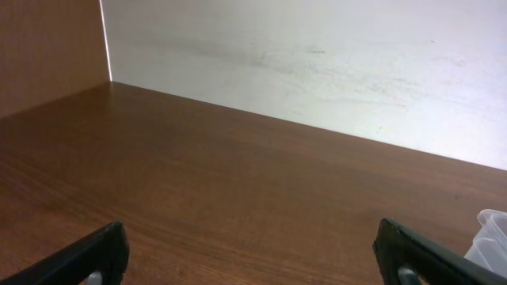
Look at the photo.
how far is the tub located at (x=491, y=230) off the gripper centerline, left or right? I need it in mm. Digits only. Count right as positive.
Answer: +223
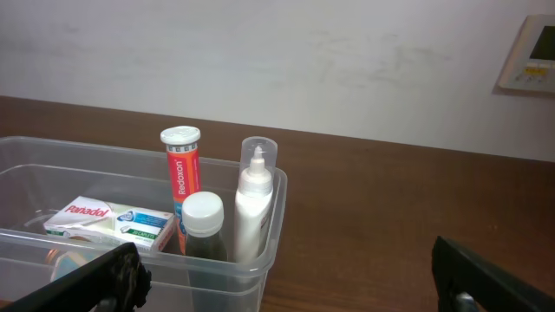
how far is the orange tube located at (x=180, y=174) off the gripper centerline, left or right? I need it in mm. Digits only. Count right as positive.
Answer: -87
